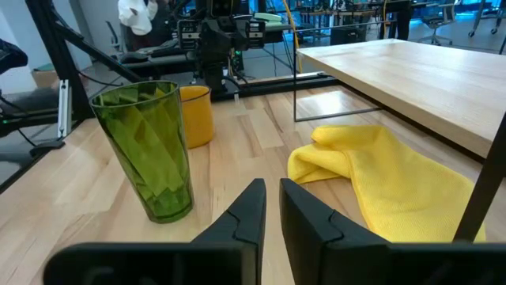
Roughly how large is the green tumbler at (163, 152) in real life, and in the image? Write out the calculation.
Physical size ≈ 16.9 cm
Edge pixels: (129, 84), (191, 208)
Size in pixels = √((191 - 129)² + (208 - 84)²) = 139 px
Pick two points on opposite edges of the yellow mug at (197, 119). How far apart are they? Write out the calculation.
Physical size ≈ 11.9 cm
Edge pixels: (195, 86), (199, 146)
Size in pixels = √((199 - 195)² + (146 - 86)²) = 60 px
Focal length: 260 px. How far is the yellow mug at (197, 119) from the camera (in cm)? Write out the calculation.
Depth = focal length × physical size / size in pixels = 260 × 11.9 / 60 = 51.6 cm
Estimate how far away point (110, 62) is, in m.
0.640
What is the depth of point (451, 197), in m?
0.296
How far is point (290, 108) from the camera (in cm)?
62.5
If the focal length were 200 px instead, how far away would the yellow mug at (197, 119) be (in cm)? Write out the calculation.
Depth = focal length × physical size / size in pixels = 200 × 11.9 / 60 = 39.7 cm
